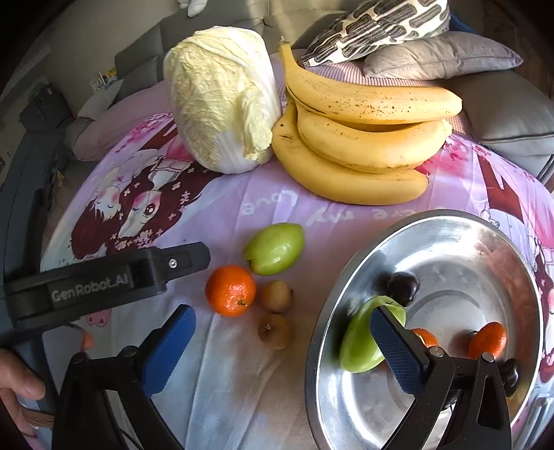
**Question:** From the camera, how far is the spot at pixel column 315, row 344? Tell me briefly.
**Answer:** The distance between the lens and the spot at pixel column 315, row 344 is 0.116 m.

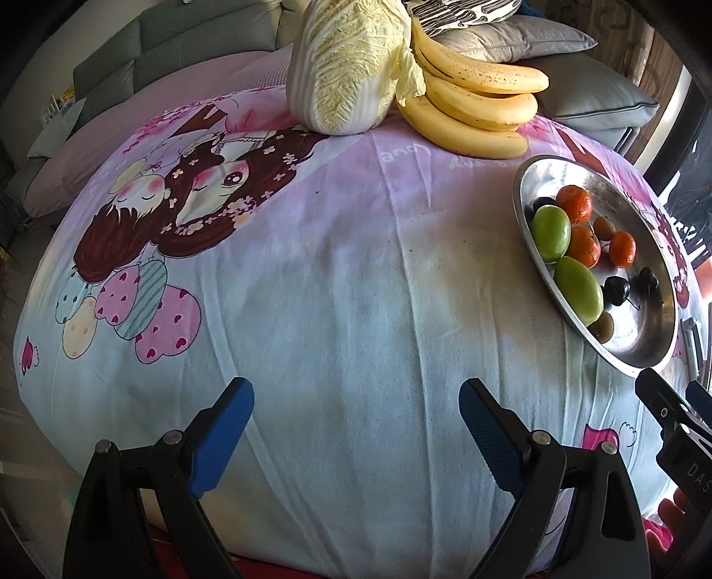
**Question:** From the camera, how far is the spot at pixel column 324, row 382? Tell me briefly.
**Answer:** The distance between the lens and the spot at pixel column 324, row 382 is 0.147 m.

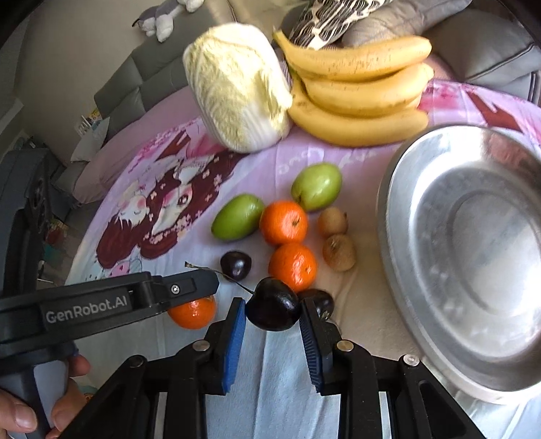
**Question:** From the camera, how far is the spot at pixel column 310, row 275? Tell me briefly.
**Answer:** The distance between the lens and the spot at pixel column 310, row 275 is 0.146 m.

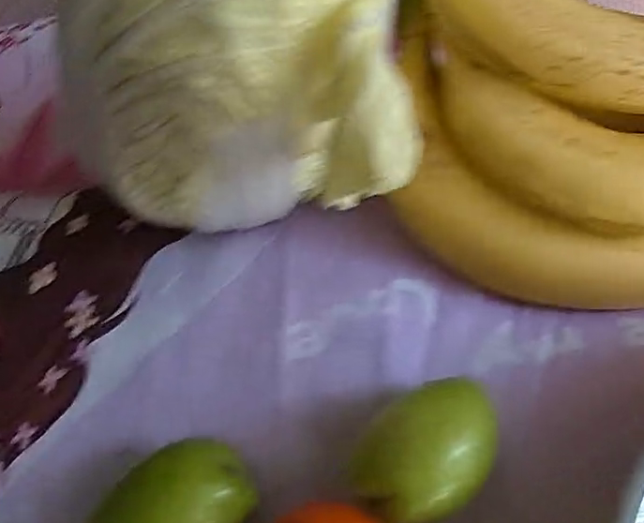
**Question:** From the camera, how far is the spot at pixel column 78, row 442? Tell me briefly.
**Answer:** The distance between the lens and the spot at pixel column 78, row 442 is 0.183 m.

